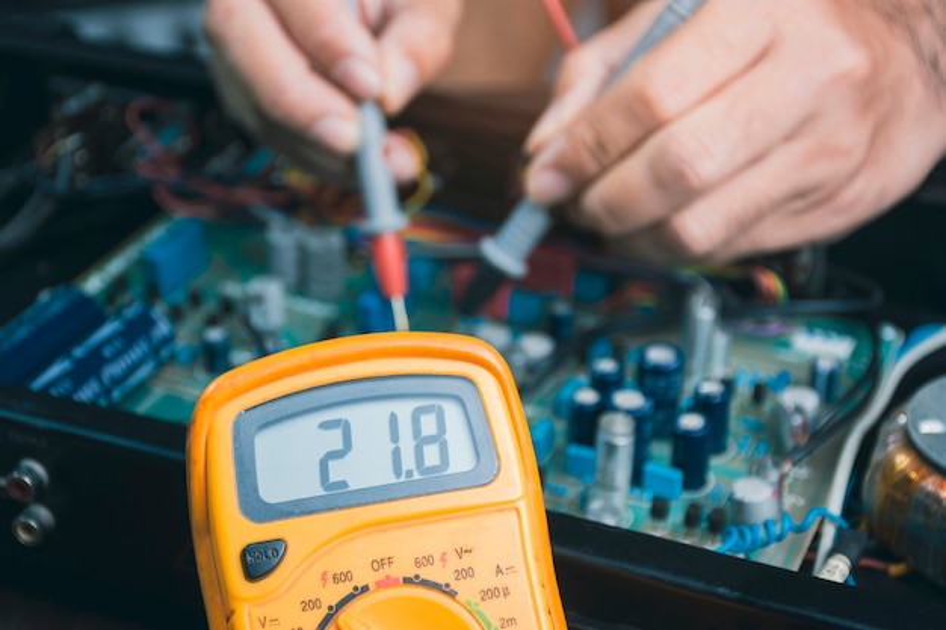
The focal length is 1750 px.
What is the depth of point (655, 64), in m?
0.417
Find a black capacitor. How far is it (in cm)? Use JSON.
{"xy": [641, 425], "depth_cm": 40.8}
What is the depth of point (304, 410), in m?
0.342
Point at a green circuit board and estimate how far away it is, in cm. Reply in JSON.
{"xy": [537, 399], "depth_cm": 44.2}
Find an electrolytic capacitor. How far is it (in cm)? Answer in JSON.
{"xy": [612, 470], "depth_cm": 39.9}
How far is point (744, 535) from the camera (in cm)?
38.0
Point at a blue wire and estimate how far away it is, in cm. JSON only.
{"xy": [771, 531], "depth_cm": 37.9}
